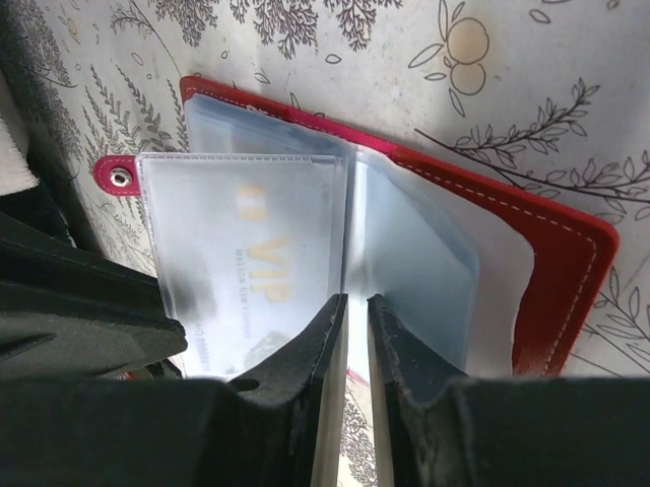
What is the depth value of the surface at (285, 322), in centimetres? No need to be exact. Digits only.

16

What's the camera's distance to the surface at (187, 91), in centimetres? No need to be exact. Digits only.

18

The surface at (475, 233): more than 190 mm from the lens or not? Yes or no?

No.

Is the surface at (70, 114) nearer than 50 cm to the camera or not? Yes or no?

Yes.

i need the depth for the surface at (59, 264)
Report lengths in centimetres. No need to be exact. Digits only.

13

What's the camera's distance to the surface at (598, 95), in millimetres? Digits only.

82

